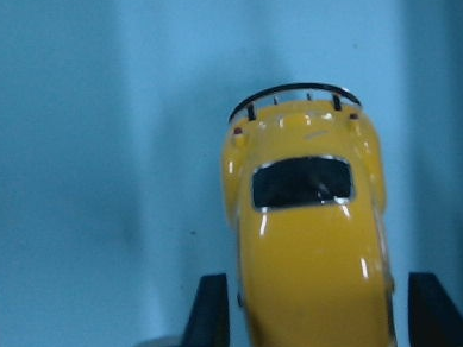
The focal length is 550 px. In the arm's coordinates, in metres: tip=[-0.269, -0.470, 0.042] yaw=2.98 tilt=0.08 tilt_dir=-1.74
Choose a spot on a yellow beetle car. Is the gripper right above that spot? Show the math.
Yellow beetle car: at (304, 182)
Where the gripper would land: (316, 304)
Offset right in the image ~ -0.003 m
Offset up in the image ~ 0.039 m
Image right, in the arm's axes = (cos(yaw), sin(yaw)) = (cos(2.98), sin(2.98)) = (-0.987, 0.161)
Image up, in the arm's axes = (-sin(yaw), cos(yaw)) = (-0.161, -0.987)
Move = offset right * image right + offset up * image up = -0.003 * (-0.987, 0.161) + 0.039 * (-0.161, -0.987) = (-0.003, -0.039) m
Target = tip + move = (-0.269, -0.470) + (-0.003, -0.039) = (-0.272, -0.509) m
Length of the move = sqrt((-0.003)**2 + (-0.039)**2) = 0.039 m
Lined up (within 0.02 m)? 0.039 >= 0.02, so no
